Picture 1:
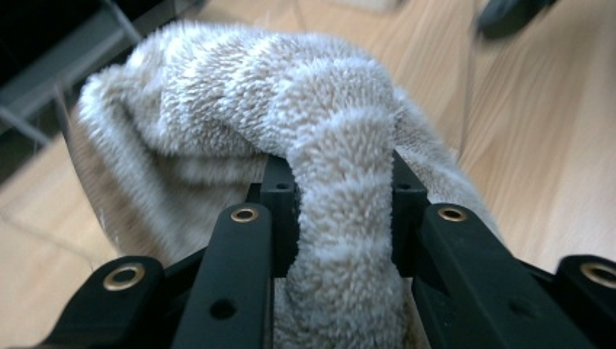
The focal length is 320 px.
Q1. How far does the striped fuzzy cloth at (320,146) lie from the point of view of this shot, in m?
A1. 0.080 m

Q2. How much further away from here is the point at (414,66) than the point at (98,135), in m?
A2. 0.171 m

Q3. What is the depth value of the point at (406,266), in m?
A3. 0.083 m

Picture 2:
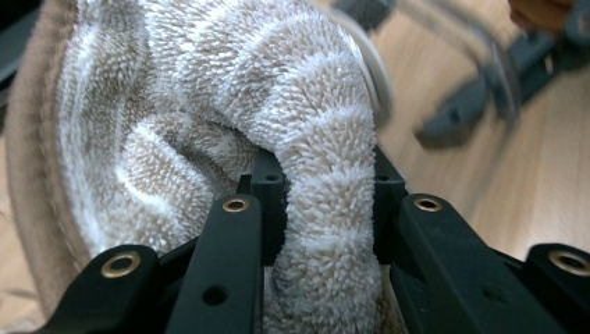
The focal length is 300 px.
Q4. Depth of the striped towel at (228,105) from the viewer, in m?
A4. 0.091 m

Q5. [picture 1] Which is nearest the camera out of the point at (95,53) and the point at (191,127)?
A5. the point at (191,127)

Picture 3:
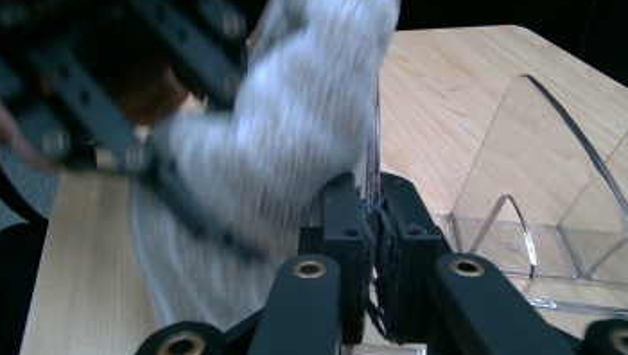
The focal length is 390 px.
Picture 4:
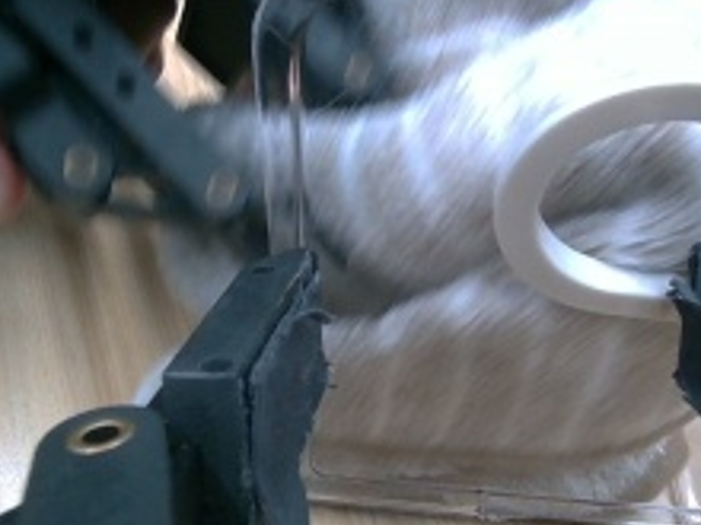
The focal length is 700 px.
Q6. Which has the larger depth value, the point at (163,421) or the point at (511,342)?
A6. the point at (511,342)

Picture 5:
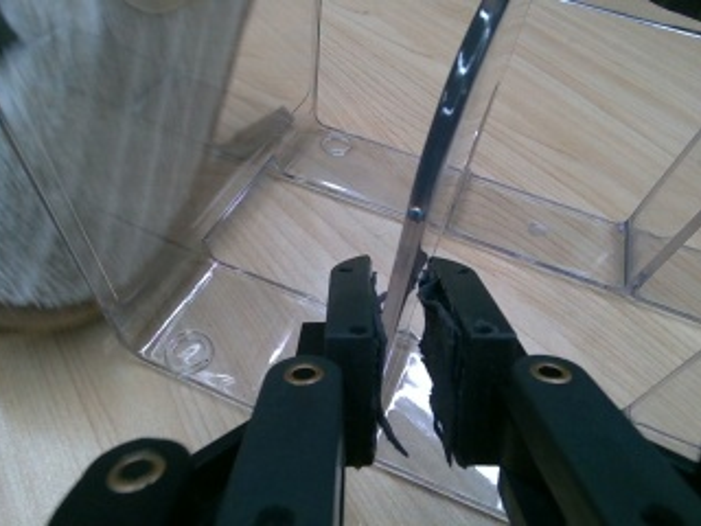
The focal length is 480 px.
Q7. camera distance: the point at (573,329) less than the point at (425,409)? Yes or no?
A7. no

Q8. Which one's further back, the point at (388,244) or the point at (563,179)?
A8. the point at (563,179)

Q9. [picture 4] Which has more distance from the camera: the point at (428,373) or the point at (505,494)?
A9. the point at (505,494)

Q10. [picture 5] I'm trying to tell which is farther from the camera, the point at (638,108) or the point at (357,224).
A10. the point at (638,108)

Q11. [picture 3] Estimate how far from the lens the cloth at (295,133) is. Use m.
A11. 0.115 m

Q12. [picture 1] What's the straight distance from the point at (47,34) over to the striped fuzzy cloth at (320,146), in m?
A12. 2.123 m

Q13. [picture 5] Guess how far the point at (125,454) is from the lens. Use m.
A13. 0.059 m

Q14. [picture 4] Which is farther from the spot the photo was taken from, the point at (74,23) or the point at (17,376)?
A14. the point at (17,376)

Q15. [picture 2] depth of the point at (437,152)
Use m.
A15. 0.205 m

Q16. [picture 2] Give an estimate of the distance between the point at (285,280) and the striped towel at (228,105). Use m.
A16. 0.053 m

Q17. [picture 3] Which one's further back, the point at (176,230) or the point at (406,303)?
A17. the point at (176,230)

